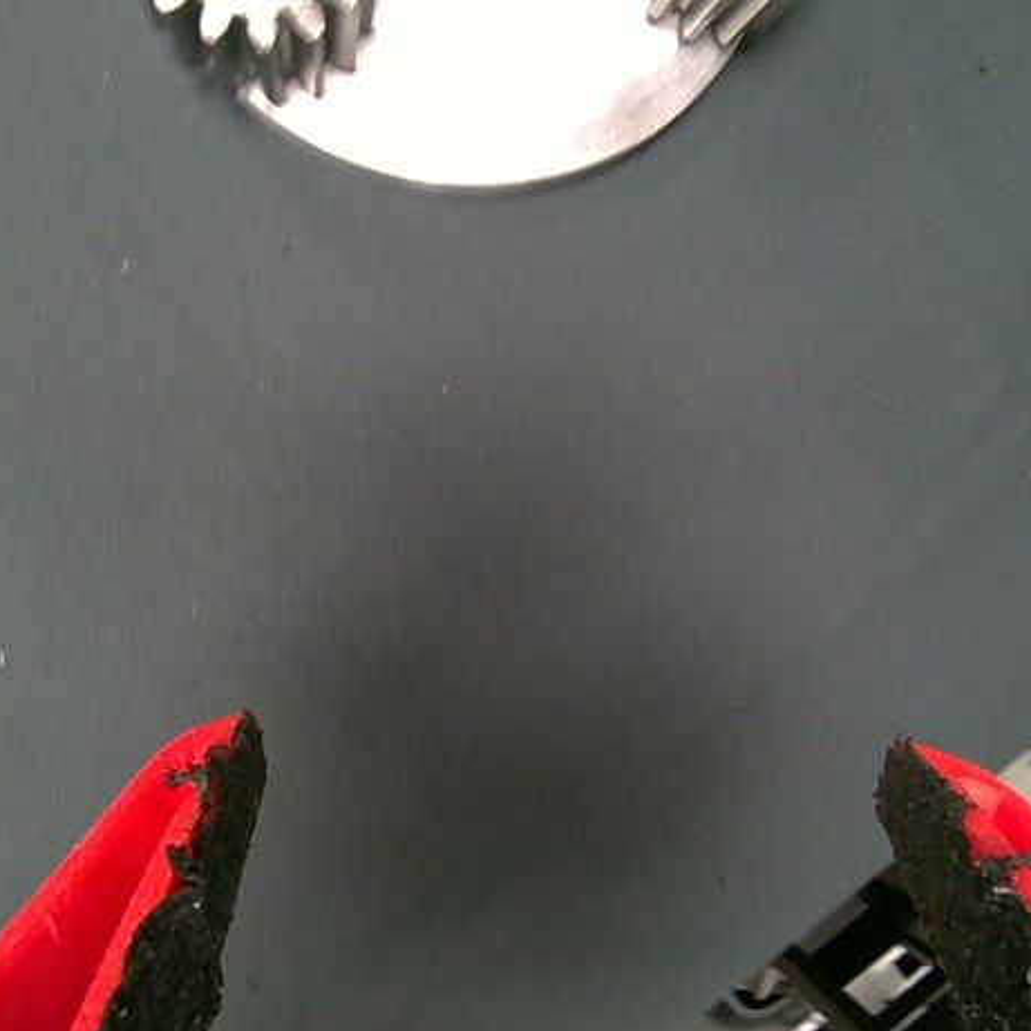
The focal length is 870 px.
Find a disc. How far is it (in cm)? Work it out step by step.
Position in the image: (479, 101)
Endpoints: (240, 95), (701, 95)
Span in the image = 701 − 240 = 461 px
Real span ≈ 9.4 cm
Depth = focal length × real span ÷ span in the image = 870 × 9.4 ÷ 461 = 17.7 cm
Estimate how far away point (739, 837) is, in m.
0.211
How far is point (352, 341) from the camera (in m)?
0.179
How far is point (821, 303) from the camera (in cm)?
20.1
